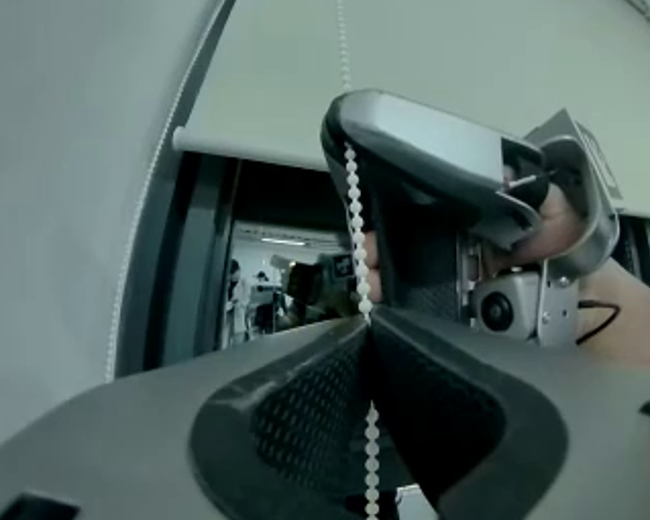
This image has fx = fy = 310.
<question>Check whether the distance from the camera to the spot at <504, 219> exceeds 9 cm.
(a) Yes
(b) No</question>
<answer>a</answer>
<question>Determine whether the spot at <469, 52> or the spot at <373, 131> is closer to the camera.
(a) the spot at <373, 131>
(b) the spot at <469, 52></question>
<answer>a</answer>
<question>What is the distance between the spot at <457, 308> and the spot at <398, 292>, measured point to point?
(a) 2.4 cm
(b) 5.0 cm
(c) 7.2 cm
(d) 3.4 cm</question>
<answer>d</answer>
<question>need distance the spot at <469, 52> to the spot at <504, 219>
(a) 37.9 cm
(b) 18.6 cm
(c) 13.0 cm
(d) 26.6 cm</question>
<answer>a</answer>
